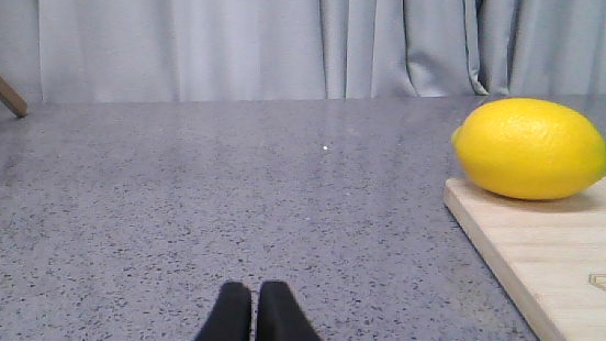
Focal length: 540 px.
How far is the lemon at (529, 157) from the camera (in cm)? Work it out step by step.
Physical size: about 6.4 cm
Endpoints: (529, 98), (529, 199)
Size in the image = 199 - 98 = 101 px
Distance = focal length * physical size / size in the image = 540 * 6.4 / 101 = 34.2 cm
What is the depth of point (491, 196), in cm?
35.9
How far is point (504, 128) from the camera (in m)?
0.33
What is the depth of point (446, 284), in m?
0.30
